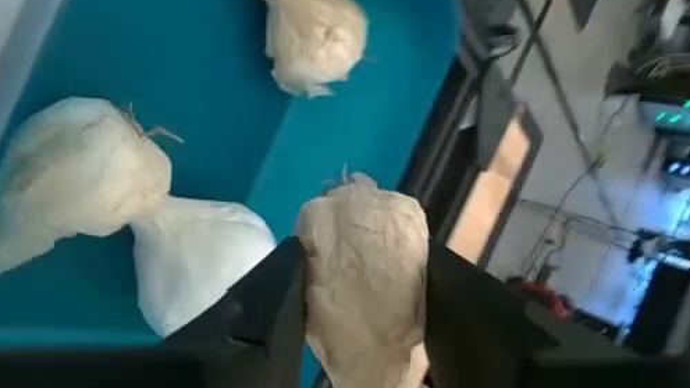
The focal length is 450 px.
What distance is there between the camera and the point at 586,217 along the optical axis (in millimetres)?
3641

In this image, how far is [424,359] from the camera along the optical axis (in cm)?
9.6

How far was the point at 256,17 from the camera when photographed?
0.180 meters

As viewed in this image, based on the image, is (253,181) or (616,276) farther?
(616,276)

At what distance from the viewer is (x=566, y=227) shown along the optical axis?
3.280 metres

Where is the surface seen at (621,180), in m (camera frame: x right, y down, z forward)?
(2.418, -0.127, 4.050)

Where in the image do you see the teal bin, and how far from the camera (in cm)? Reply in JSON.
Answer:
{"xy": [198, 78], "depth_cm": 17.1}

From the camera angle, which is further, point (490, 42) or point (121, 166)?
point (490, 42)

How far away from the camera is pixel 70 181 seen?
0.119 m

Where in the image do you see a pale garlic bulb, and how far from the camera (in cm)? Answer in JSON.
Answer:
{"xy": [362, 273], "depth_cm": 8.9}

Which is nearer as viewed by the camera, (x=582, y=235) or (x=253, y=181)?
(x=253, y=181)

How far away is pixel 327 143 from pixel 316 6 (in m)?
0.058

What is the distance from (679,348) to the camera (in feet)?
2.400

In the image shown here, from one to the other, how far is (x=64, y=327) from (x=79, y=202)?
0.235 feet

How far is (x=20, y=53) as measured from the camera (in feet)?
0.420

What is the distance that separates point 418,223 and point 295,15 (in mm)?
100

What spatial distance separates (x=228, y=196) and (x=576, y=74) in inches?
117.57

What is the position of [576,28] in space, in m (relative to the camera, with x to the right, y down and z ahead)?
(1.296, -0.931, 2.540)

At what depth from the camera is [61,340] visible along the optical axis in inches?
6.52
